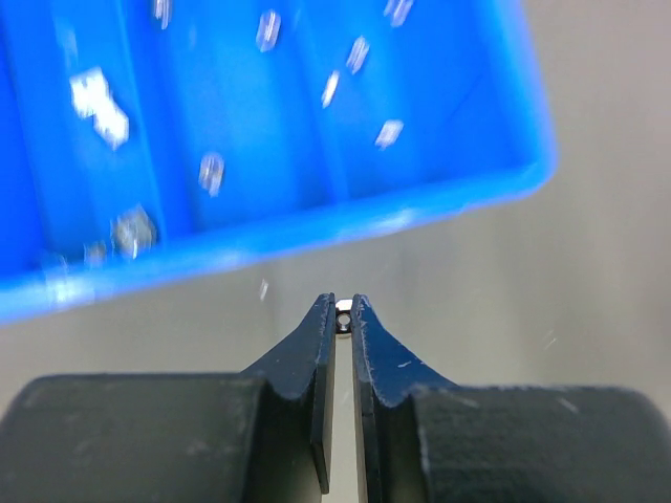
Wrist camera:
### what is distance of the blue tray seen at [315, 225] to the camera
[mm]
169 millimetres

### In this picture, how far from the camera is the tiny silvery nut seen at [345, 320]? [mm]
118 millimetres

### How much farther than the spot at pixel [184, 250] is the spot at pixel [221, 131] from the camera? [mm]
85 millimetres

### In this picture, how far from the camera is the spot at pixel [13, 234]? [mm]
215 millimetres

### What distance separates the spot at pixel [585, 327] from the camera? [mm]
266 millimetres

### Tell me the distance from the viewpoint to the spot at pixel [302, 292]. [mm]
250 millimetres

### How far away does the spot at pixel [126, 145] sit from the point where this was shot? [mm]
241 millimetres

